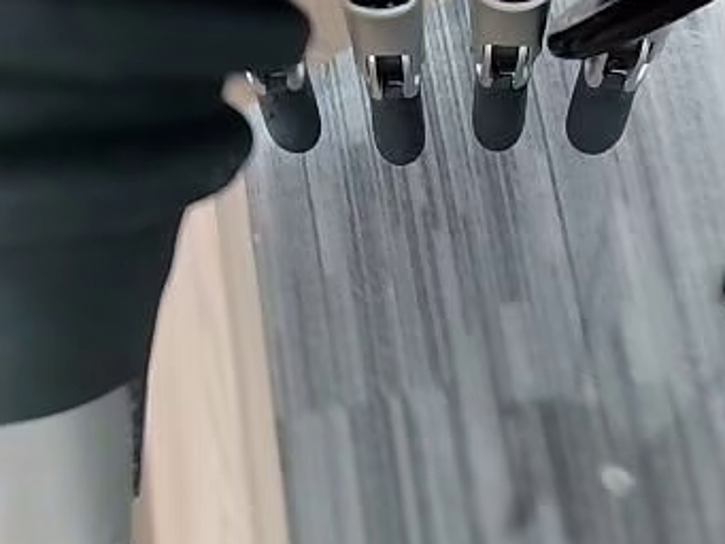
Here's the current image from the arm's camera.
> Estimate the true distance between pixel [275, 111] and pixel [719, 343].
About 551 mm.
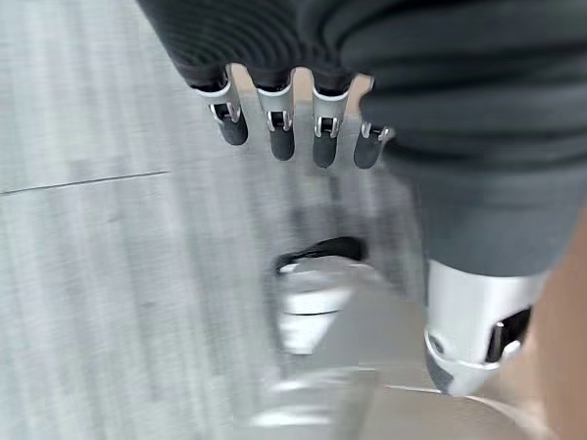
> Estimate the true distance between pixel [62, 289] and pixel [56, 184].
About 203 mm.
